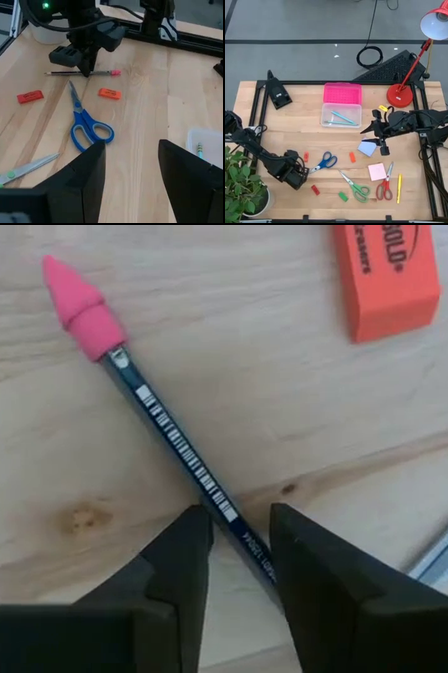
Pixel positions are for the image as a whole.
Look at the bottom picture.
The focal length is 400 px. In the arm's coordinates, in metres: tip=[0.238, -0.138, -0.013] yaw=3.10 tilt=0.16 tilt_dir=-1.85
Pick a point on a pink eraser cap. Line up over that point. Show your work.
Pink eraser cap: at (92, 326)
Going straight down, the gripper lands at: (240, 522)
Offset right in the image ≈ -0.036 m
Offset up in the image ≈ 0.051 m
Image right, in the arm's axes = (cos(yaw), sin(yaw)) = (cos(3.10), sin(3.10)) = (-0.999, 0.042)
Image up, in the arm's axes = (-sin(yaw), cos(yaw)) = (-0.042, -0.999)
Move = offset right × image right + offset up × image up = -0.036 × (-0.999, 0.042) + 0.051 × (-0.042, -0.999) = (0.034, -0.052) m
Target = tip + move = (0.238, -0.138) + (0.034, -0.052) = (0.272, -0.190) m
Length of the move = √(0.034² + (-0.052)²) = 0.062 m
Lined up to begin with (within 0.02 m)? 0.062 ≥ 0.02, so no
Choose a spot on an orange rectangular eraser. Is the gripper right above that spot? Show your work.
Orange rectangular eraser: at (387, 277)
Going straight down, the gripper lands at: (240, 522)
Offset right in the image ≈ 0.034 m
Offset up in the image ≈ 0.061 m
Image right, in the arm's axes = (cos(yaw), sin(yaw)) = (cos(3.10), sin(3.10)) = (-0.999, 0.042)
Image up, in the arm's axes = (-sin(yaw), cos(yaw)) = (-0.042, -0.999)
Move = offset right × image right + offset up × image up = 0.034 × (-0.999, 0.042) + 0.061 × (-0.042, -0.999) = (-0.037, -0.060) m
Target = tip + move = (0.238, -0.138) + (-0.037, -0.060) = (0.201, -0.198) m
Length of the move = √((-0.037)² + (-0.060)²) = 0.070 m
Lined up (within 0.02 m)? 0.070 ≥ 0.02, so no
